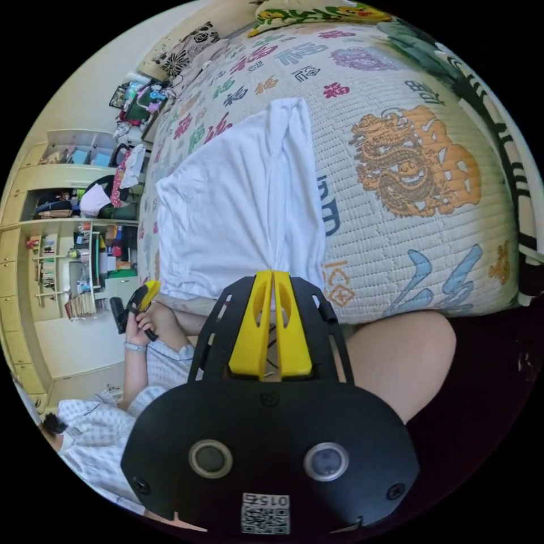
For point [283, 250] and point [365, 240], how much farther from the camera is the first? 5.1 cm
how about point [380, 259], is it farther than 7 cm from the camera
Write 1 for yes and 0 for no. 1
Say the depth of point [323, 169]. 18.0 cm
